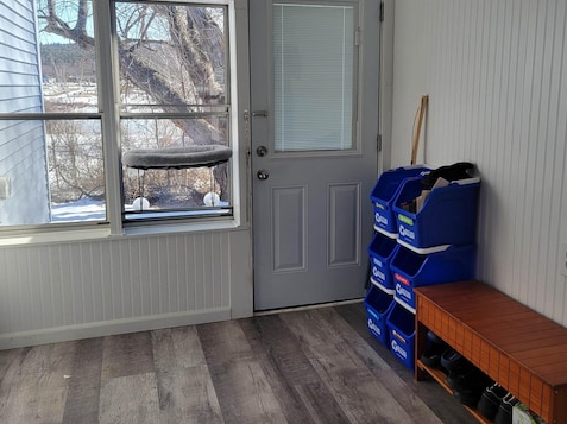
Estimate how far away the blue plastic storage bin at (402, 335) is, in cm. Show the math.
Endpoints: (394, 301), (412, 370)
True size ≈ 37.1 cm
Size in pixels = √((412 − 394)² + (370 − 301)²) = 71 px
Focal length ≈ 570 px
Depth = focal length × true size ÷ size in pixels = 570 × 37.1 ÷ 71 = 297.8 cm
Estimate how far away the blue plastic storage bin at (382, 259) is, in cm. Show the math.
Endpoints: (383, 234), (379, 287)
True size ≈ 29.6 cm
Size in pixels = √((383 − 379)² + (287 − 234)²) = 53 px
Depth = focal length × true size ÷ size in pixels = 570 × 29.6 ÷ 53 = 318.3 cm
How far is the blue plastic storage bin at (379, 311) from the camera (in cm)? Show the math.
Endpoints: (372, 283), (388, 347)
True size ≈ 37.0 cm
Size in pixels = √((388 − 372)² + (347 − 283)²) = 66 px
Depth = focal length × true size ÷ size in pixels = 570 × 37.0 ÷ 66 = 319.5 cm
